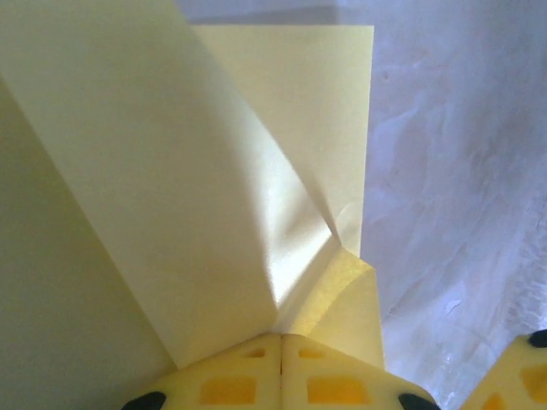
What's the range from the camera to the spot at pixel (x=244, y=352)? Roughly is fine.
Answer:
~8cm.
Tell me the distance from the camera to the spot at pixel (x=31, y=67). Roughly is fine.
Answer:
~5cm.
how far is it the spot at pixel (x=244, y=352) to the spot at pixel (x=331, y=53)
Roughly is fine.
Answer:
~7cm.
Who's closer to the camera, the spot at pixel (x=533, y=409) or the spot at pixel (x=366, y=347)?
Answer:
The spot at pixel (x=533, y=409).
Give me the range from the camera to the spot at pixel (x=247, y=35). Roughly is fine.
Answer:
~7cm.
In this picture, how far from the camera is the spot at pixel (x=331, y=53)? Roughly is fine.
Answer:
~8cm.
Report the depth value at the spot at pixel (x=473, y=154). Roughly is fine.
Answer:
~14cm.
